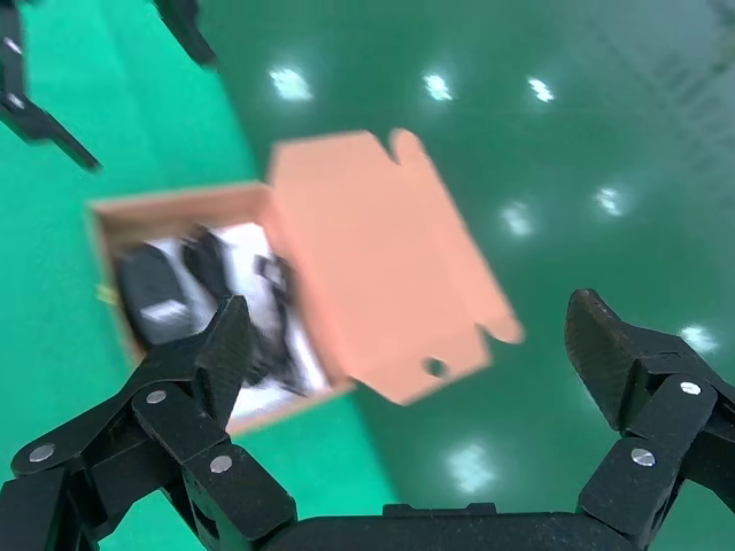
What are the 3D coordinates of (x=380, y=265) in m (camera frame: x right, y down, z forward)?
(0.015, -0.011, 0.570)

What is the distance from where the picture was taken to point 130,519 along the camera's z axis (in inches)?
16.18

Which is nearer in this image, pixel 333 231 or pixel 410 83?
pixel 333 231

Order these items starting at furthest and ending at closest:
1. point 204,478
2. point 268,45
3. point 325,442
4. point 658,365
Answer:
point 268,45, point 325,442, point 658,365, point 204,478

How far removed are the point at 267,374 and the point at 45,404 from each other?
19.2 cm

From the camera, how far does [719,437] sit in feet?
0.306

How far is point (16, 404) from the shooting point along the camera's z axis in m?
0.414

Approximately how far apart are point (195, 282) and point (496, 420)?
0.390m

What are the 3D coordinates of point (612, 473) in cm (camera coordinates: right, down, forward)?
(3.9, 3.1, 7.8)

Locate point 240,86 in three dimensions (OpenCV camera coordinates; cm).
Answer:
(-17.5, -26.0, 69.4)

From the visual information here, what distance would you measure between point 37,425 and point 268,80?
20.66 inches

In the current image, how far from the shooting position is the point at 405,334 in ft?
1.782

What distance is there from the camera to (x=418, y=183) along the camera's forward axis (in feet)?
2.132

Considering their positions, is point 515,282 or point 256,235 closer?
point 256,235

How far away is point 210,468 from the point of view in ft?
0.267

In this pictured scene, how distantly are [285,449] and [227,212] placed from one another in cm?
26.7

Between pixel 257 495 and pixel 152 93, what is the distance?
2.158ft

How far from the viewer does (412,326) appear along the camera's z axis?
551 mm

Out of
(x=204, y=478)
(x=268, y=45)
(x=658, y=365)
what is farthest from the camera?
(x=268, y=45)

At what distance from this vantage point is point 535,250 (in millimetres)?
735

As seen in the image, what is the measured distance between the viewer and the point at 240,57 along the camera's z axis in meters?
0.721

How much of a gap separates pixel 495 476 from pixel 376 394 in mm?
174

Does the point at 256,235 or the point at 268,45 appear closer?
the point at 256,235
